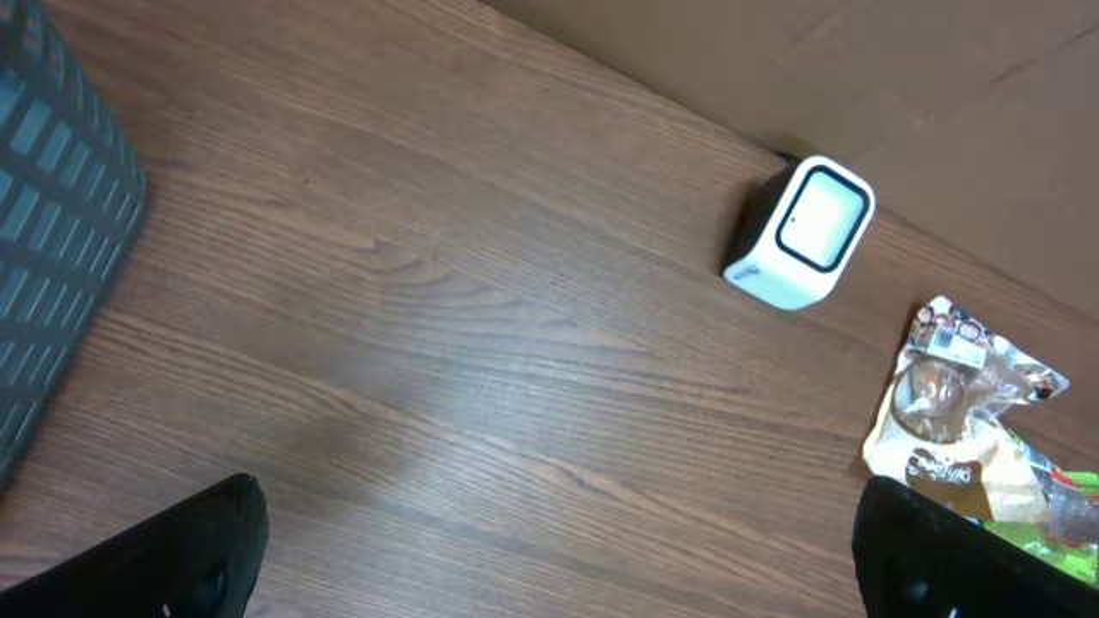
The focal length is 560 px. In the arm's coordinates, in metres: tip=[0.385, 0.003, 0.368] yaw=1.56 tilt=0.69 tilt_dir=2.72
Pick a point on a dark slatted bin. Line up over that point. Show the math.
Dark slatted bin: pixel (52, 225)
Where the gripper would land: (402, 427)
Gap right in the picture ~ -0.190 m
Gap up in the picture ~ 0.106 m
Picture right, in the arm's axes = (cos(yaw), sin(yaw)) = (cos(1.56), sin(1.56)) = (0.011, 1.000)
Picture up, in the arm's axes = (-sin(yaw), cos(yaw)) = (-1.000, 0.011)
Move = gap right * picture right + gap up * picture up = -0.190 * (0.011, 1.000) + 0.106 * (-1.000, 0.011) = (-0.108, -0.189) m
Target = tip + move = (0.385, 0.003) + (-0.108, -0.189) = (0.277, -0.186) m
Length of the move = sqrt((-0.108)**2 + (-0.189)**2) = 0.218 m
Lined up before the move (within 0.02 m)? 0.218 >= 0.02, so no
